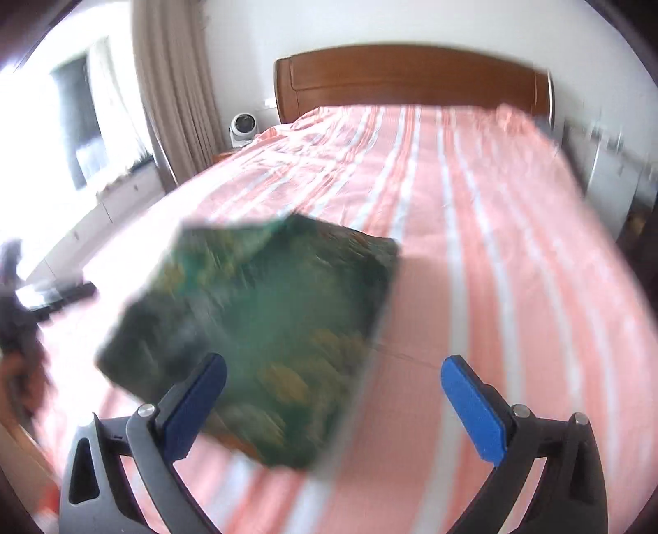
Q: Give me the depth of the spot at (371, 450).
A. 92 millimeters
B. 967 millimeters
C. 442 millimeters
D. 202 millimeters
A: D.
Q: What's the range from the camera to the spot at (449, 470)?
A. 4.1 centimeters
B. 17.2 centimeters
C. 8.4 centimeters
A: B.
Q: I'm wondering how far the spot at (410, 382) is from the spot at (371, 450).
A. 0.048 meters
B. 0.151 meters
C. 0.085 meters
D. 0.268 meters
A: C.
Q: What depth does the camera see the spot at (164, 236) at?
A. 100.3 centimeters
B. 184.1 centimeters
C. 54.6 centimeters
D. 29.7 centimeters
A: C.
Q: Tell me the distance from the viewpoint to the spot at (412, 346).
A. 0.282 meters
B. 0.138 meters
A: A.
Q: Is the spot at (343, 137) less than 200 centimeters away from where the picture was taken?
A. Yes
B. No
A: A.
